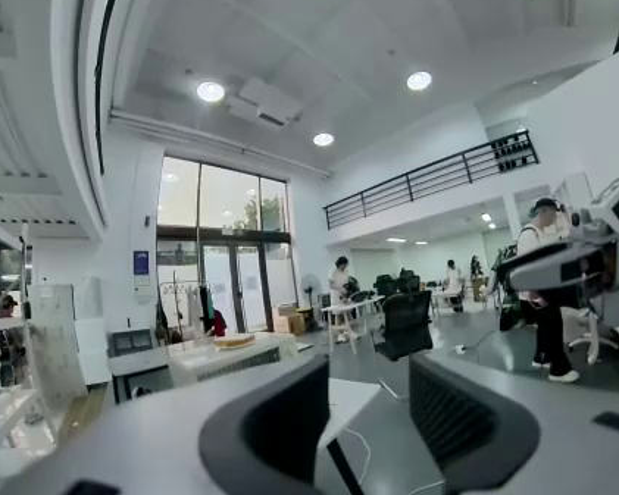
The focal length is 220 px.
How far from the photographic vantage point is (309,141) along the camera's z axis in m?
6.68

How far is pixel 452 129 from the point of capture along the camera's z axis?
169.88 inches

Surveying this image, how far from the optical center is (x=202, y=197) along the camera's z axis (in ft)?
17.55

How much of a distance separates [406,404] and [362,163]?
20.558 ft

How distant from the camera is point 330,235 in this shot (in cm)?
716.3

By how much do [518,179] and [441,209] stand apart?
5.994 ft

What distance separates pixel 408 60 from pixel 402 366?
6111 mm

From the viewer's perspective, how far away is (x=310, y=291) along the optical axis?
5.83 m

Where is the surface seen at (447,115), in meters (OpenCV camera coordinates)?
(3.323, -3.474, 4.411)

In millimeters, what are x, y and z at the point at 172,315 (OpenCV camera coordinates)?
(-2733, 1287, 4189)

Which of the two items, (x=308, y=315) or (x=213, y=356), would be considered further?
(x=308, y=315)

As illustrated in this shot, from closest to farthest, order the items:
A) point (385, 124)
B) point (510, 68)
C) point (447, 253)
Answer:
point (510, 68), point (385, 124), point (447, 253)

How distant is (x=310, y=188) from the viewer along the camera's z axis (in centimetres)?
726.1

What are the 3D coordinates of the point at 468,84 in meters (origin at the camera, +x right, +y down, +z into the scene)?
(3.668, -4.203, 3.835)

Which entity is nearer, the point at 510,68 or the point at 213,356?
the point at 213,356

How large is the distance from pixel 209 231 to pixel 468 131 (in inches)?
259.07

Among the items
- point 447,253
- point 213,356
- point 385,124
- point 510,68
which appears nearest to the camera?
point 213,356

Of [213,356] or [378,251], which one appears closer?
[213,356]

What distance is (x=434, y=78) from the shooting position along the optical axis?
4.04 meters

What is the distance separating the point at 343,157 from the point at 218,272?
5293 mm

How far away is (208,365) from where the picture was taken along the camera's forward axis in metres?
0.61

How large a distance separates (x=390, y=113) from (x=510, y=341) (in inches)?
239.53

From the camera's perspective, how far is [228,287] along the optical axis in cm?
540.9
